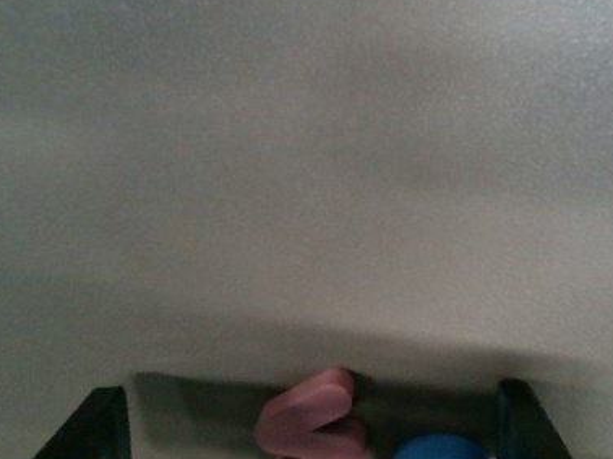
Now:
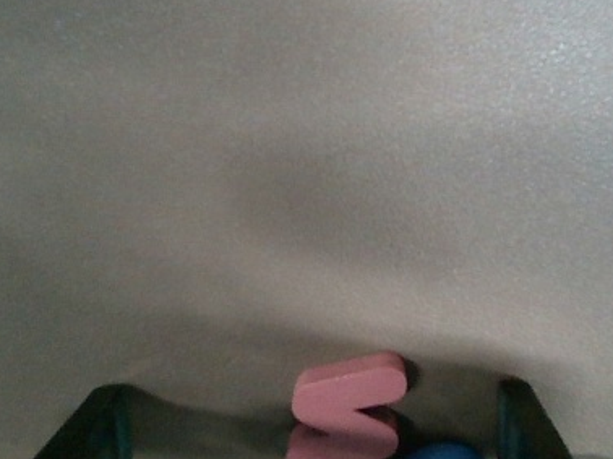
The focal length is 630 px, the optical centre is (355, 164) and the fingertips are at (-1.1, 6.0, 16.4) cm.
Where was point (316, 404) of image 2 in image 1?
[278, 428]
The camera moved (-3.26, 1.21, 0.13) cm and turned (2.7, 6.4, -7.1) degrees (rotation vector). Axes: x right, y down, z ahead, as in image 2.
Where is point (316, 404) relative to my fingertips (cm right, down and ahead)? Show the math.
Match in image 1: (278, 428)
Lens distortion: small
Without the rotation = (278, 428) rotated by (-2.7, -6.4, 7.1) degrees = (167, 454)
Disparity in x = 167 - 316 = -149 px
Pixels from centre = 167 - 355 = -188 px
Depth = (focal length · move right - pixels from centre · move ahead) / disparity = (630 · (-3.26) - (-188) · 0.13) / (-149) = (-2053.8 - (-24.44)) / (-149) = -2029.36 / (-149) = 13.6 cm
Right of the camera = (x - centre x) · depth / focal length = (316 - 355) · 13.6 / 630 = -0.8 cm
Down from the camera = (y - centre y) · depth / focal length = (404 - 164) · 13.6 / 630 = 5.2 cm
From the fingertips = (right, down, depth) - fingertips = (-0.8, 5.2, 13.6) - (-1.1, 6.0, 16.4) = (0.3, -0.8, -2.8) cm
Between the fingers? maybe
